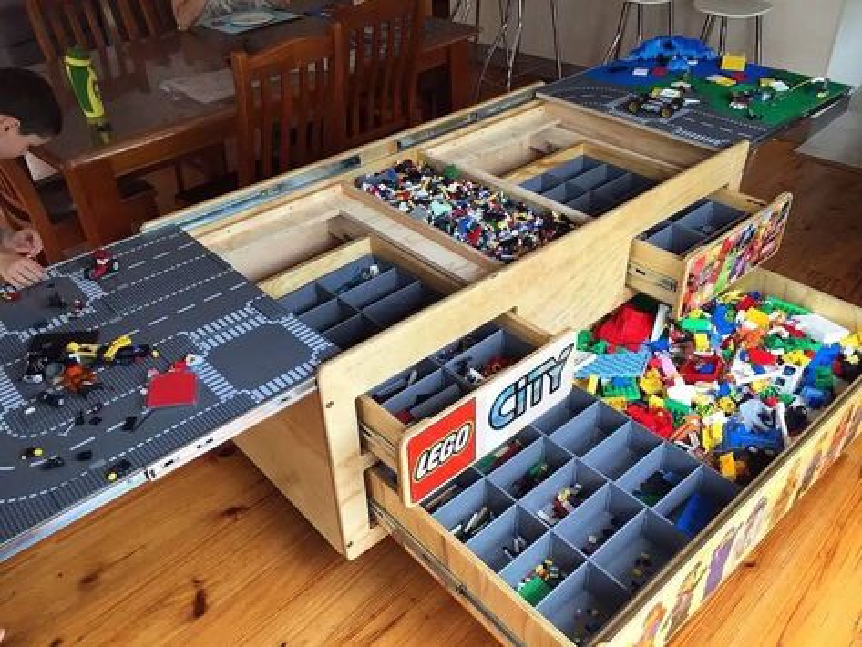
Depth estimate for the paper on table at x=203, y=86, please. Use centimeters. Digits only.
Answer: 418.2
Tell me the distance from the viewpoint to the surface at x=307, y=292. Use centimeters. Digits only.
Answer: 324.8
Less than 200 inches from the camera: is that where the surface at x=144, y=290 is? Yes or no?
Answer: yes
